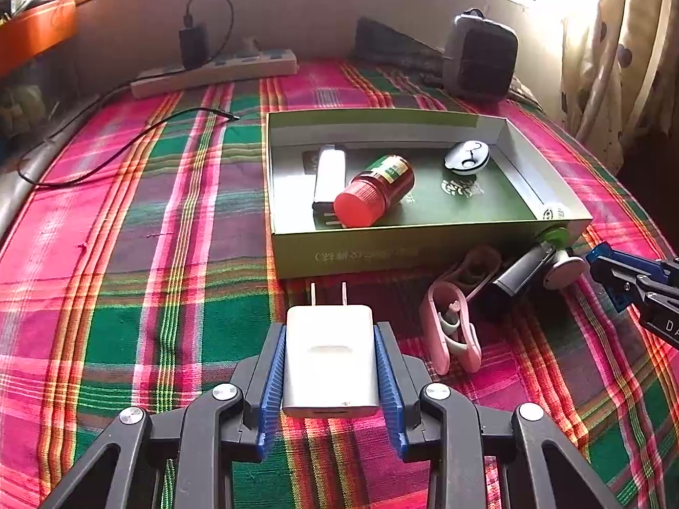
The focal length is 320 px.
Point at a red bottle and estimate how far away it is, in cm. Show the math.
Location: (373, 191)
Endpoints: (357, 174), (389, 208)
Size in pixels = sqrt((389 - 357)^2 + (208 - 174)^2) = 47 px
Real size: about 2.9 cm
Depth = focal length * real size / size in pixels = 320 * 2.9 / 47 = 19.7 cm
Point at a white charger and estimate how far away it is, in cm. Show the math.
Location: (329, 357)
Endpoints: (285, 351), (374, 349)
Size in pixels = sqrt((374 - 285)^2 + (351 - 349)^2) = 89 px
Real size: about 3.1 cm
Depth = focal length * real size / size in pixels = 320 * 3.1 / 89 = 11.1 cm
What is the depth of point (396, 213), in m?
0.216
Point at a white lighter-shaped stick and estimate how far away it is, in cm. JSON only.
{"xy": [327, 173], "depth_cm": 22.4}
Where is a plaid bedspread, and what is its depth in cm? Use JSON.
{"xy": [122, 312], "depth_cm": 15.5}
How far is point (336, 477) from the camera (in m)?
0.109
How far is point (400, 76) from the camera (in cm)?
44.7
